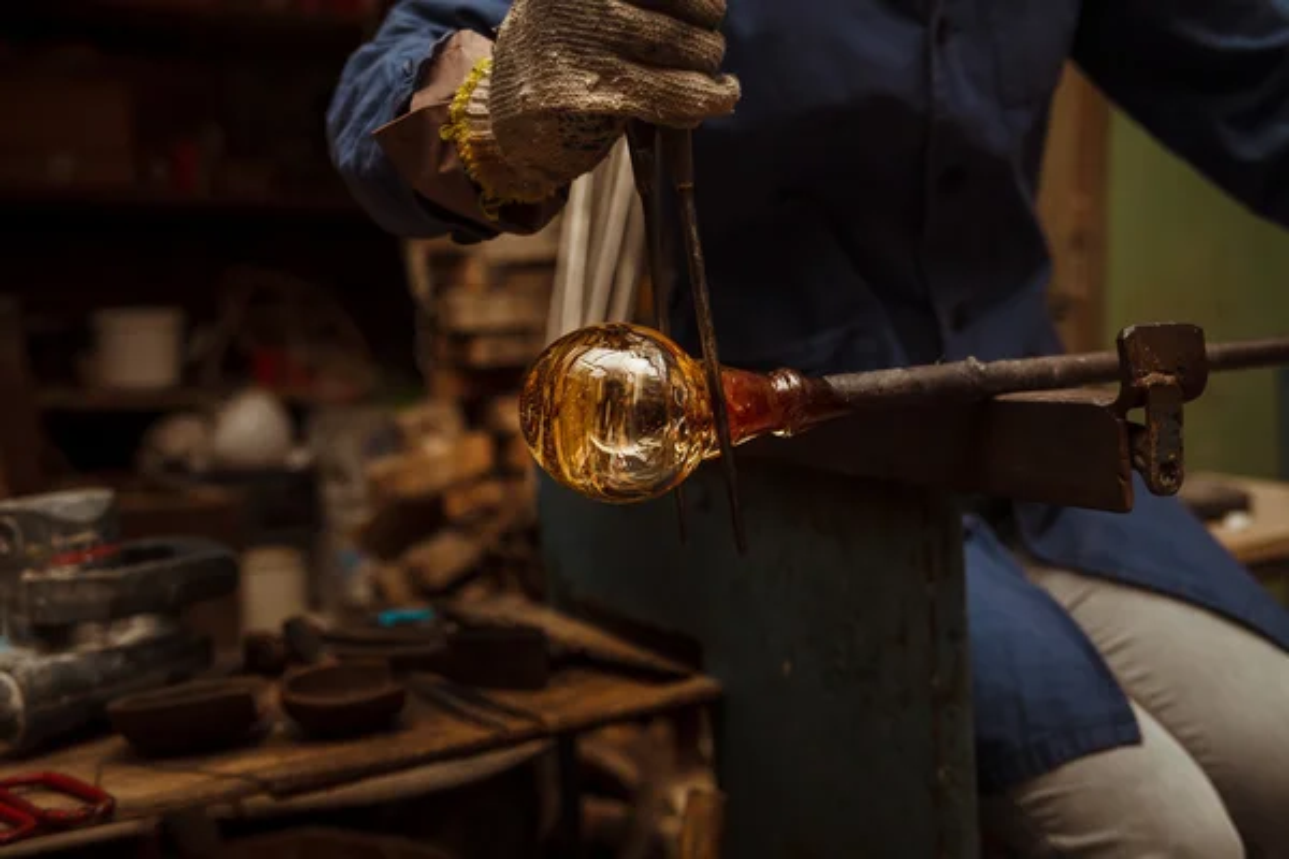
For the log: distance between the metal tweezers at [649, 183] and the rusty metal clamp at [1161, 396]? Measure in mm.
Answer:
277 mm
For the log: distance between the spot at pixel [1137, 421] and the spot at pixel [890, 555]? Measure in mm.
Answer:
188 mm
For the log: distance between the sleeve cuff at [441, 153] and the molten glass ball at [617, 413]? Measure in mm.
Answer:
233 mm
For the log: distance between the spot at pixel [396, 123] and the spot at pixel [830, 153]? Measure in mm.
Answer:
303 mm
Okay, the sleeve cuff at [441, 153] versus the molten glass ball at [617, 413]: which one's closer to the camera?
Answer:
The molten glass ball
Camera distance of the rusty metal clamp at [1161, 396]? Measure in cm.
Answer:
102.6 cm
